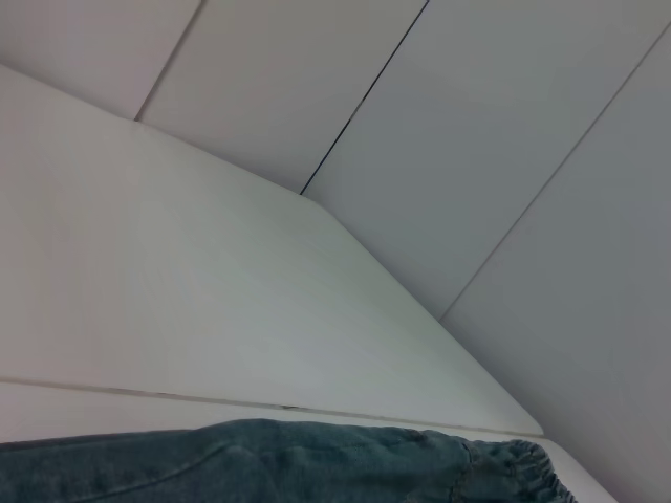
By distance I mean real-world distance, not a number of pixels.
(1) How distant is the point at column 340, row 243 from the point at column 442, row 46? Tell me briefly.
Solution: 14.6 inches or so.
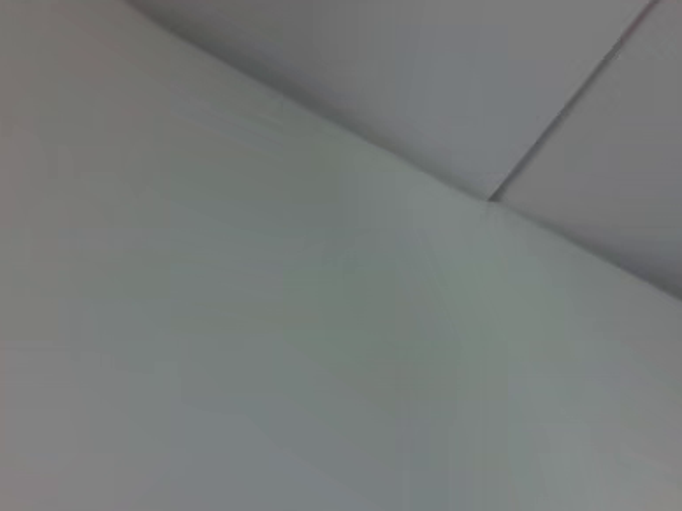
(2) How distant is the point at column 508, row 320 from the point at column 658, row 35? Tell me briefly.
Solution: 11.9 inches or so.
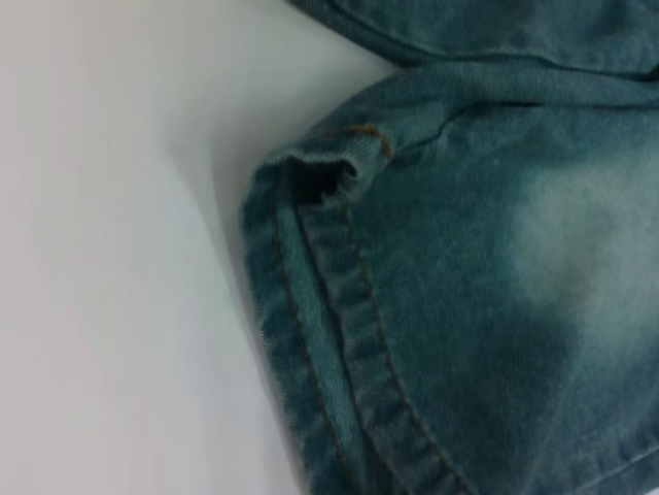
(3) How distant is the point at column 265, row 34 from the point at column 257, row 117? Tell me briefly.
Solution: 1.0 inches or so.
